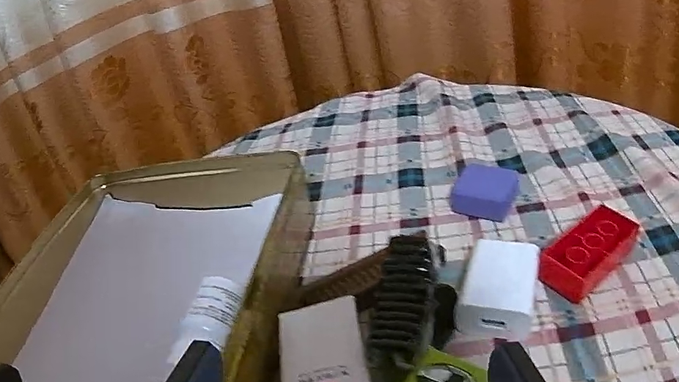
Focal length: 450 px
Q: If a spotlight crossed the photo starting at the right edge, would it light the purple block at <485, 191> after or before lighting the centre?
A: Before
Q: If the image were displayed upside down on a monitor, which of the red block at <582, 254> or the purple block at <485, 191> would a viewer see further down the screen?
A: The purple block
